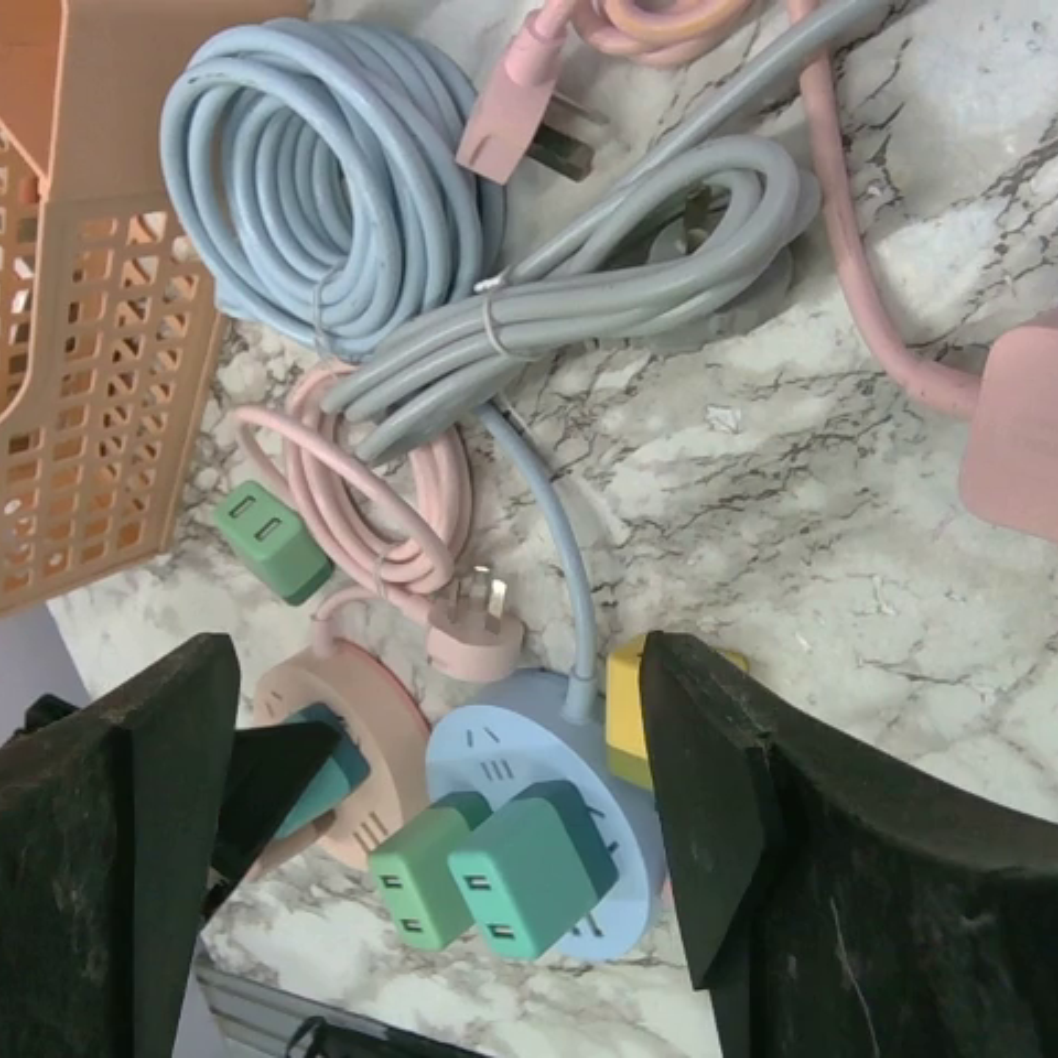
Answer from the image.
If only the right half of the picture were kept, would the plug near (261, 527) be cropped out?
Yes

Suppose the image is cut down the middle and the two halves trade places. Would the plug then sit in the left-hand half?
No

